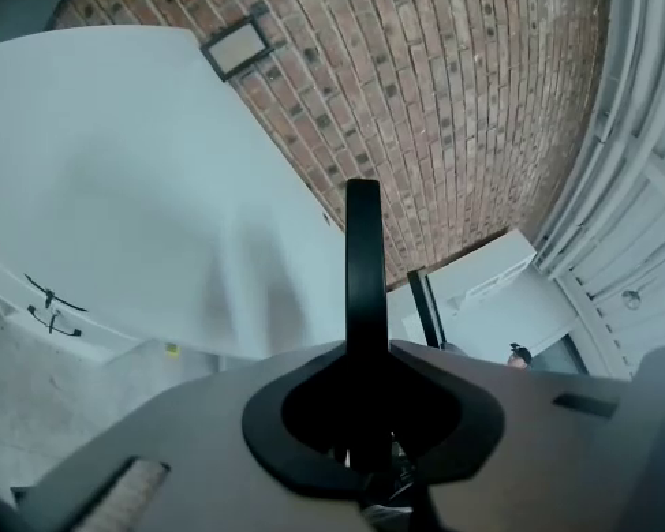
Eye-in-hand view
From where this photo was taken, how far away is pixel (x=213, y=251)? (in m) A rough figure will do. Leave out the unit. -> 0.24
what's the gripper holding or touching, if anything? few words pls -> nothing clearly visible
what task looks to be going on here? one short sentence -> No clear task is visible; the gripper is just near a large white surface in a room.
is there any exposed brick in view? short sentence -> Yes, there is exposed brick in view.
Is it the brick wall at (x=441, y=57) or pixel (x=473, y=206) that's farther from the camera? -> pixel (x=473, y=206)
